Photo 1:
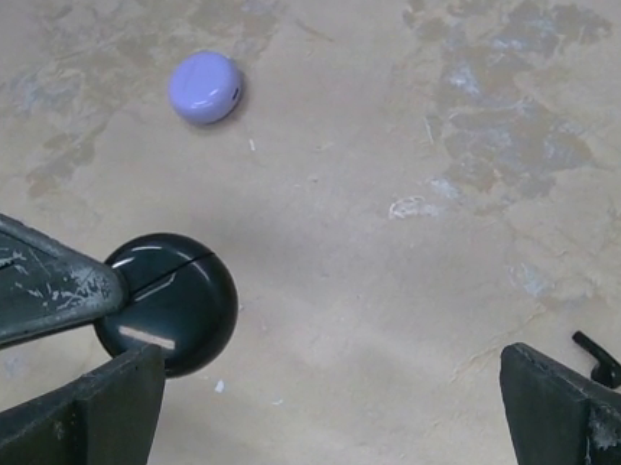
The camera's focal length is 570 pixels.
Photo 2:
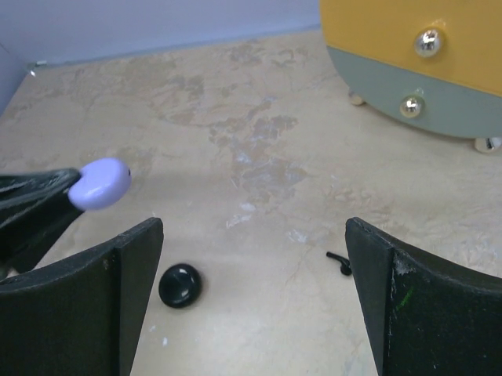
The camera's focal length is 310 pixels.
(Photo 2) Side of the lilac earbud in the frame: left.
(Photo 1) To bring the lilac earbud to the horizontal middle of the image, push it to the right.
